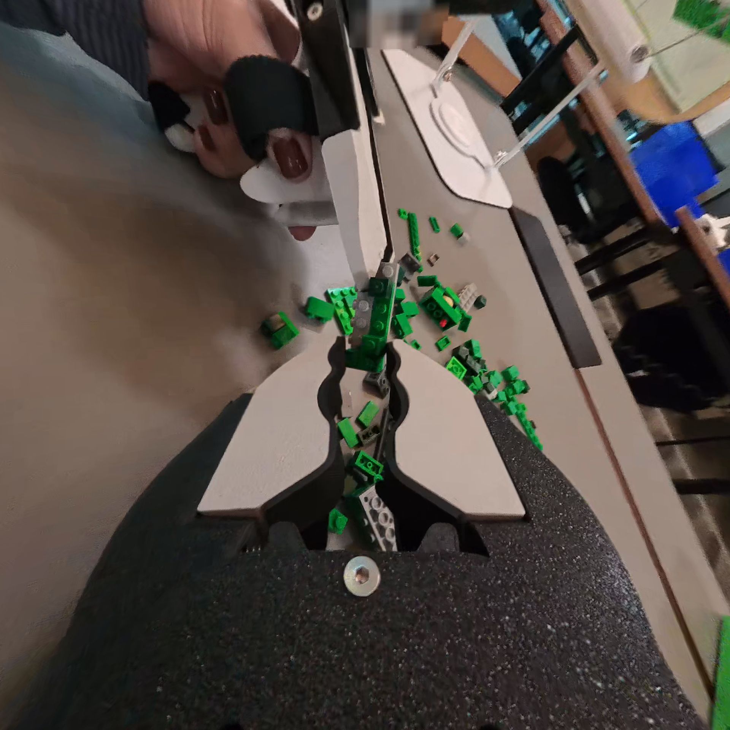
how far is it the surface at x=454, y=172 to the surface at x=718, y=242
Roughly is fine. Somewhere around 168cm.
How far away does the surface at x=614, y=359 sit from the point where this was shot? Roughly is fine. Close to 48cm.
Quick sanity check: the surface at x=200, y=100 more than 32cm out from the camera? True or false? false
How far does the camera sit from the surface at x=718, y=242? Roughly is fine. It's 129cm away.
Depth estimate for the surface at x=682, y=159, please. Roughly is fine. Roughly 131cm.
